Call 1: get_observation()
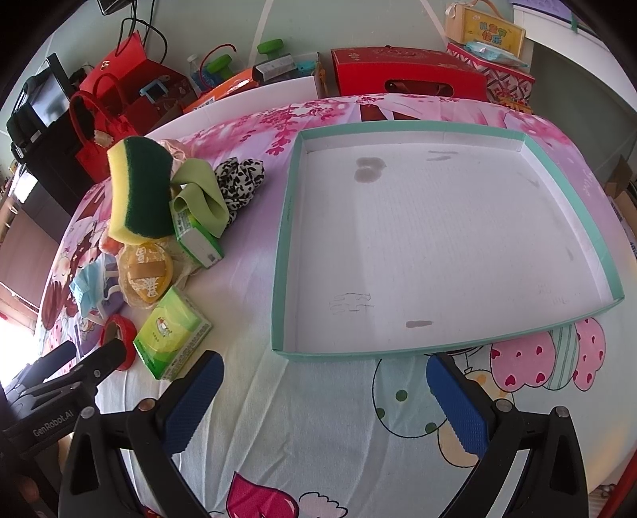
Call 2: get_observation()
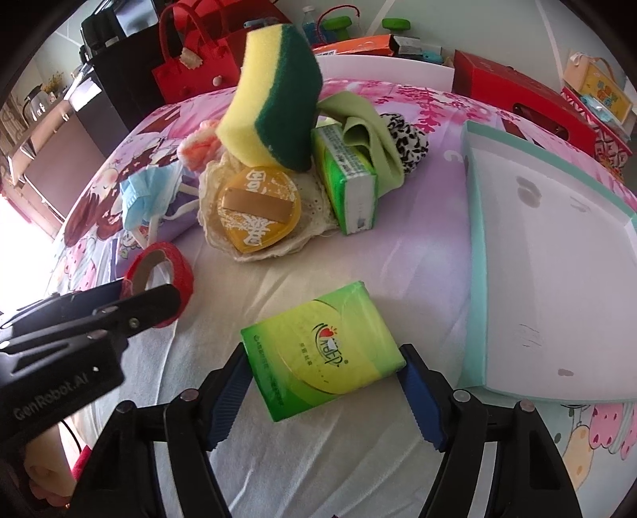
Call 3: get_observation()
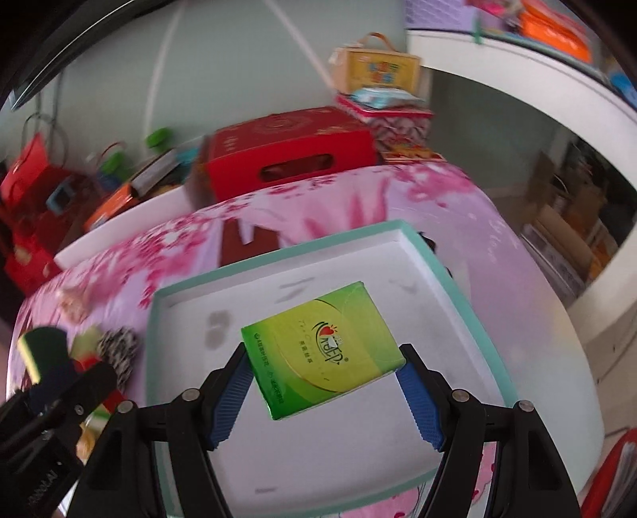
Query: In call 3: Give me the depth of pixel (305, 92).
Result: 525 mm or so.
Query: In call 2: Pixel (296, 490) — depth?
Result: It's 93 mm away.
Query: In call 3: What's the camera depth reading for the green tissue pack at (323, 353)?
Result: I'd estimate 102 mm.
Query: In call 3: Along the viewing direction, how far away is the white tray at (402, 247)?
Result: Around 268 mm.
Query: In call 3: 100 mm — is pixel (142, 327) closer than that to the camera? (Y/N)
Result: N
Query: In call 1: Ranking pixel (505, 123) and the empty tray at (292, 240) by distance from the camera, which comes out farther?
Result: Pixel (505, 123), I'd say.
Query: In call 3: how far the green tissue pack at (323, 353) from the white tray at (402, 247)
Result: My estimate is 202 mm.
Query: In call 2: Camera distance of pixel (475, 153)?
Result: Around 182 mm.
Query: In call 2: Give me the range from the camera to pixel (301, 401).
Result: About 92 mm from the camera.
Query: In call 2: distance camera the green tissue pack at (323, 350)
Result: Close to 101 mm.
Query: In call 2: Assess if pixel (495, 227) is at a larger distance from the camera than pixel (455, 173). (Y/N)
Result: N
